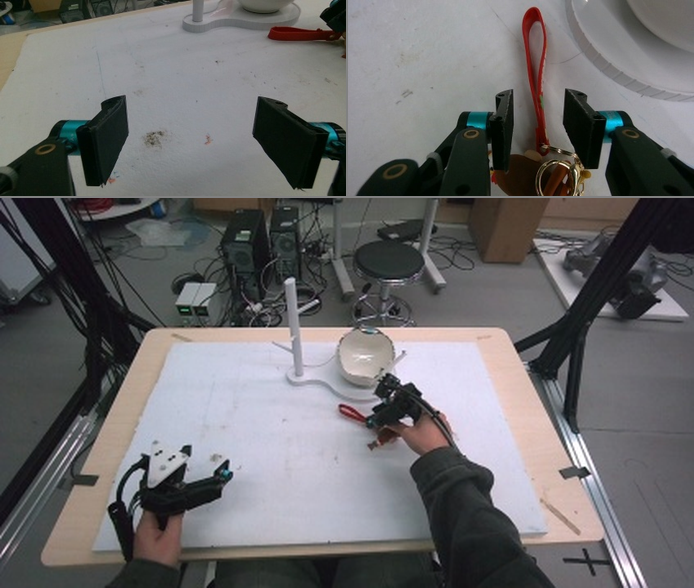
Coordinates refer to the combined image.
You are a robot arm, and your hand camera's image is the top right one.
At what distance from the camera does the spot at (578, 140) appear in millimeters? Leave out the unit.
83
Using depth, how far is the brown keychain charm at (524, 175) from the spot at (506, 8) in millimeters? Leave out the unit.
135
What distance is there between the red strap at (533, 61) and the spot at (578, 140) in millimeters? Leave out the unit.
80
